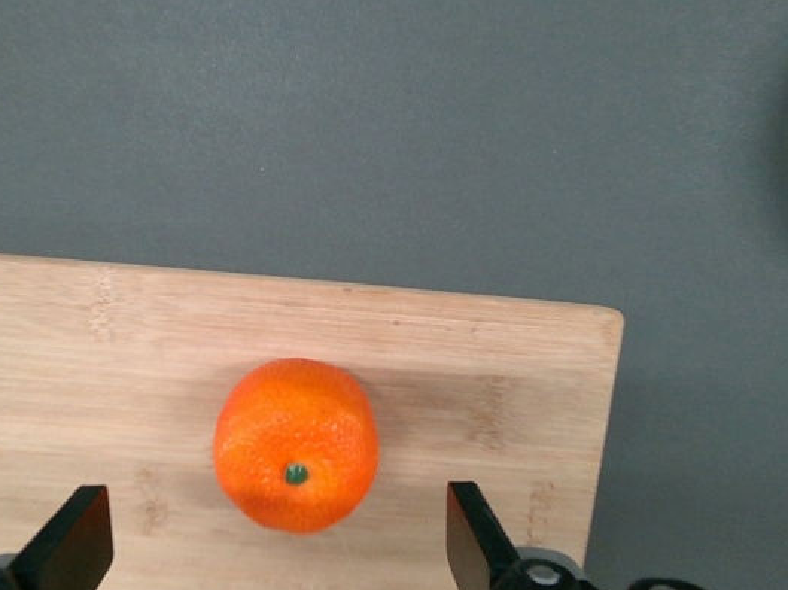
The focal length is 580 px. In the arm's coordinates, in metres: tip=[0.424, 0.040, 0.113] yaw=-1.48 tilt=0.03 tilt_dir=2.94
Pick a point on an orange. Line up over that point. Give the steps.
Orange: pixel (294, 437)
Spot straight below the gripper: (291, 452)
Error right in the image ≈ 0.001 m
Error up in the image ≈ 0.006 m
Image right, in the arm's axes = (cos(yaw), sin(yaw)) = (cos(-1.48), sin(-1.48)) = (0.091, -0.996)
Image up, in the arm's axes = (-sin(yaw), cos(yaw)) = (0.996, 0.091)
Move = error right × image right + error up × image up = 0.001 × (0.091, -0.996) + 0.006 × (0.996, 0.091) = (0.006, 0.000) m
Goal = tip + move = (0.424, 0.040) + (0.006, 0.000) = (0.430, 0.040) m
Length of the move = √(0.006² + 0.000²) = 0.006 m
Lined up before the move (within 0.02 m)? 0.006 < 0.02, so yes
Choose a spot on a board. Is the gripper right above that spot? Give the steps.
Board: pixel (63, 374)
Spot straight below the gripper: (291, 452)
Error right in the image ≈ -0.110 m
Error up in the image ≈ 0.018 m
Image right, in the arm's axes = (cos(yaw), sin(yaw)) = (cos(-1.48), sin(-1.48)) = (0.091, -0.996)
Image up, in the arm's axes = (-sin(yaw), cos(yaw)) = (0.996, 0.091)
Move = error right × image right + error up × image up = -0.110 × (0.091, -0.996) + 0.018 × (0.996, 0.091) = (0.008, 0.111) m
Goal = tip + move = (0.424, 0.040) + (0.008, 0.111) = (0.432, 0.151) m
Length of the move = √(0.008² + 0.111²) = 0.111 m
Lined up (within 0.02 m)? 0.111 ≥ 0.02, so no
